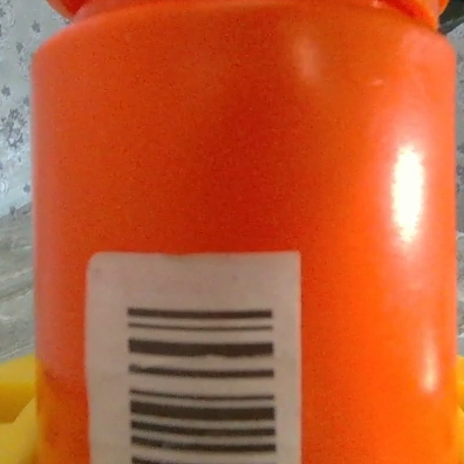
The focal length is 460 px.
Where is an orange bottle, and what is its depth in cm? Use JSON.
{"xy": [243, 200], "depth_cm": 4.4}
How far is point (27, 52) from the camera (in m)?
0.56
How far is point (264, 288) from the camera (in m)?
0.04
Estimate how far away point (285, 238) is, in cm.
4.4
